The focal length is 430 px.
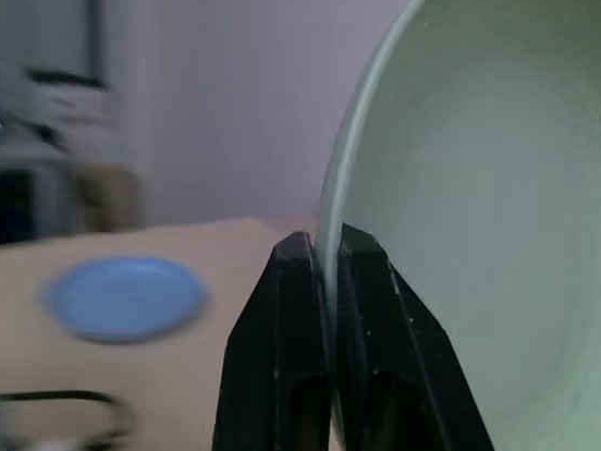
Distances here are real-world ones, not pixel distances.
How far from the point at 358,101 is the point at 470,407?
5.3cm

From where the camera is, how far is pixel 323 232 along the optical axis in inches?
3.09

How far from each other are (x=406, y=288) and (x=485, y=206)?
0.080m

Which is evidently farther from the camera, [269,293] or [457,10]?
[457,10]

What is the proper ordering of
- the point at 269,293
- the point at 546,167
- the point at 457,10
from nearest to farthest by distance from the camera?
the point at 269,293 → the point at 457,10 → the point at 546,167

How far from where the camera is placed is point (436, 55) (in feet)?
0.378

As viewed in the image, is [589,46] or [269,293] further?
[589,46]

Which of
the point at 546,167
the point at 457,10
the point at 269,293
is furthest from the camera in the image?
the point at 546,167

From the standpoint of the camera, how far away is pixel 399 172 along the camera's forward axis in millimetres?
115

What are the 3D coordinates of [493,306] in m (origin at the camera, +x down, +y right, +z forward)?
(0.027, 0.064, 0.145)

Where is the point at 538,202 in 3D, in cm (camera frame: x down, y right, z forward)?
(-0.8, 8.4, 15.5)

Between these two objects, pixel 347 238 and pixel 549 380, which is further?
pixel 549 380

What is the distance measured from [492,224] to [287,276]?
9.5cm

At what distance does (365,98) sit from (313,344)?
0.045 metres

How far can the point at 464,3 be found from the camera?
113 millimetres

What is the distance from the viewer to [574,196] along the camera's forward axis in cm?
16.4

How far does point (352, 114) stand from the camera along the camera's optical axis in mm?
80

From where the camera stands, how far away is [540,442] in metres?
0.150

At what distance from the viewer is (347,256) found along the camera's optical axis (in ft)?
0.246

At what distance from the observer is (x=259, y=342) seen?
0.210 ft

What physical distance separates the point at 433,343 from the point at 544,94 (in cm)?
12.3

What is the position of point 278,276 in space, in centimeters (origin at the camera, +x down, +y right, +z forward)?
(0.8, -0.4, 7.1)

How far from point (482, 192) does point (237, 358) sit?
0.104 m
